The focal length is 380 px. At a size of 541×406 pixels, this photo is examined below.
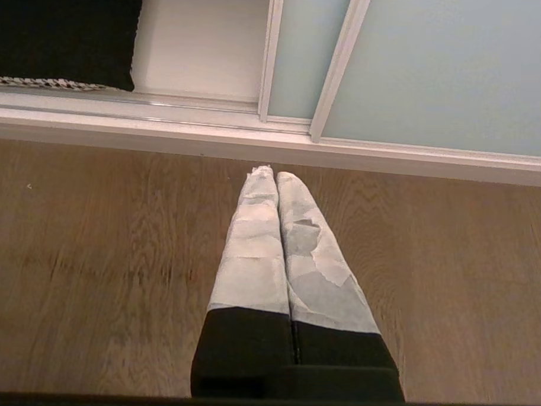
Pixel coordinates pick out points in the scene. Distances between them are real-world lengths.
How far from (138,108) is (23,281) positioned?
1.291 feet

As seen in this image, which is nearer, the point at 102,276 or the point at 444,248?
the point at 102,276

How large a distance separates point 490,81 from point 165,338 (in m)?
0.684

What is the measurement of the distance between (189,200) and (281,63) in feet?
1.043

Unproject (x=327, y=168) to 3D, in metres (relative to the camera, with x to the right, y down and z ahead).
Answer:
(0.122, -0.074, 0.836)

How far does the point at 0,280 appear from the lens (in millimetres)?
656

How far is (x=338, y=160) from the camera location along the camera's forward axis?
2.686ft

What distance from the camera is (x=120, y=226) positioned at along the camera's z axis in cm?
72.7

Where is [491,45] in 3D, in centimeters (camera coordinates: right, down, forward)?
(31.6, -22.6, 57.4)

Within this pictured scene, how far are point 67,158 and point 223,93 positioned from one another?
357mm

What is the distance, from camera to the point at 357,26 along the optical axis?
541 mm

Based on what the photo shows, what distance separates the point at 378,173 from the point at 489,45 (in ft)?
1.077

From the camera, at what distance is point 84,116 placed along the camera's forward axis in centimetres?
74.1

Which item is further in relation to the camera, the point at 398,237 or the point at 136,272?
the point at 398,237

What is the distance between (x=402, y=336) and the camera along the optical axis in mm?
702

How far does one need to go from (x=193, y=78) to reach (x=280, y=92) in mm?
219

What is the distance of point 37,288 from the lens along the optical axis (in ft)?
2.158

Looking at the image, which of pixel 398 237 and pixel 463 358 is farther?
pixel 398 237

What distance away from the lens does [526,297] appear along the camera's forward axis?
76.4cm

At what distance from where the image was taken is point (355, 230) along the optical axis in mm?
781

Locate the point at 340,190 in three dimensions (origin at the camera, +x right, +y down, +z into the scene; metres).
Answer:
(0.145, -0.026, 0.817)
